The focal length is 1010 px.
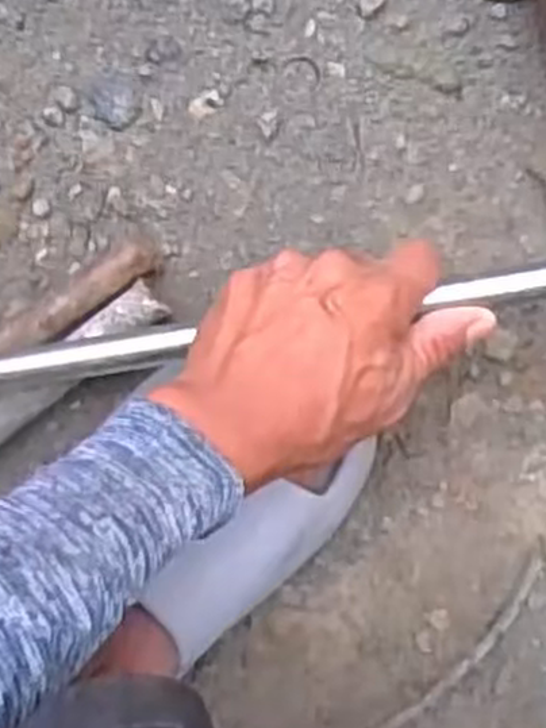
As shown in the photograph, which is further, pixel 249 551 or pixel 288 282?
pixel 249 551

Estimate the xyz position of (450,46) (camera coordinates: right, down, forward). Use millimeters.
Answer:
(92, -164, 507)

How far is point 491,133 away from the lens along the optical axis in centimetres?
51.8

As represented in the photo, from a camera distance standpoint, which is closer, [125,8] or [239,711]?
[125,8]

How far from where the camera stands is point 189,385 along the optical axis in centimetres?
41.5

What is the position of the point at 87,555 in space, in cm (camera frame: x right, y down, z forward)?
(-6.4, 6.5, 35.2)

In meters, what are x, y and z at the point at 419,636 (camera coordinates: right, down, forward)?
(0.077, 0.142, 0.545)

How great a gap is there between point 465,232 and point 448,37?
4.02 inches

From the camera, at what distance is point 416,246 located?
454 mm

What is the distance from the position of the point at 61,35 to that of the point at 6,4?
0.104ft

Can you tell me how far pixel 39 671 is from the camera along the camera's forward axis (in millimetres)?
335

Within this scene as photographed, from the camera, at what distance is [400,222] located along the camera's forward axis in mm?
525

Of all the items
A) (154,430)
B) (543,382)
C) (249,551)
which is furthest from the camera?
(543,382)

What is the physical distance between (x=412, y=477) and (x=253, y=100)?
0.214m

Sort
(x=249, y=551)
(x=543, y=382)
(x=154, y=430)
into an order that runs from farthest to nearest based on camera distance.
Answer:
1. (x=543, y=382)
2. (x=249, y=551)
3. (x=154, y=430)

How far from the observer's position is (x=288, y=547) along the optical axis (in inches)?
19.63

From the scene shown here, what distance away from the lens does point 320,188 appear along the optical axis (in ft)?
1.710

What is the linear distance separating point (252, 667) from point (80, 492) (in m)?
0.228

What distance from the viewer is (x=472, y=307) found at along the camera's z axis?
17.85 inches

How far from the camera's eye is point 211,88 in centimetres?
50.9

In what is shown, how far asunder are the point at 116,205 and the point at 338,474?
179 mm

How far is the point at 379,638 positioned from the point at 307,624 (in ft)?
0.126
